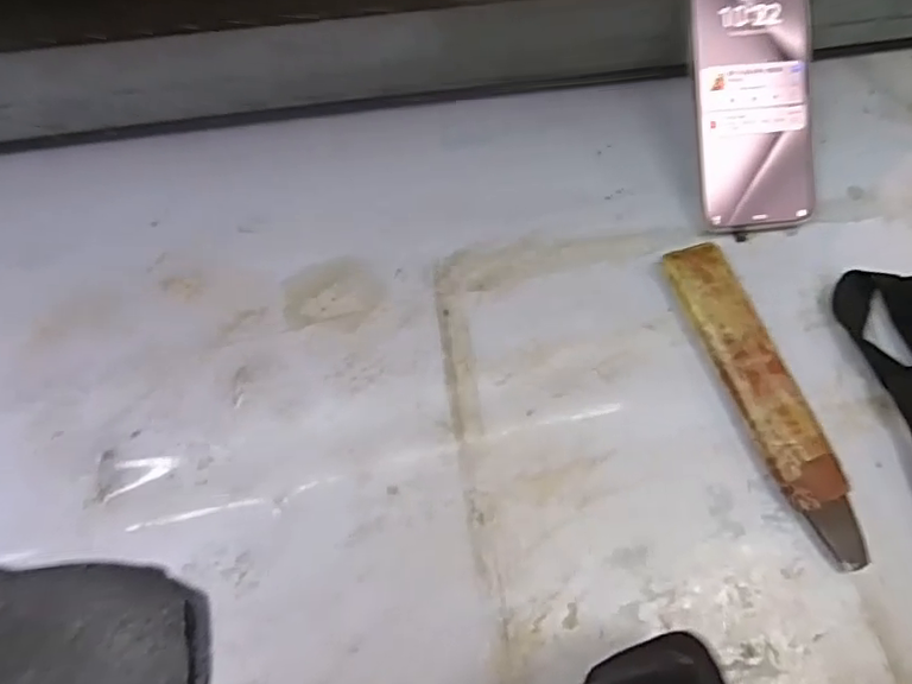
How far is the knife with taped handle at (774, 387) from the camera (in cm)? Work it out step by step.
Edges: (685, 247), (859, 570)
True span ~ 20.7 cm
Apparent span = sqrt((859 - 685)**2 + (570 - 247)**2) = 367 px
Focal length ~ 690 px
Distance = focal length * true span / apparent span = 690 * 20.7 / 367 = 38.9 cm
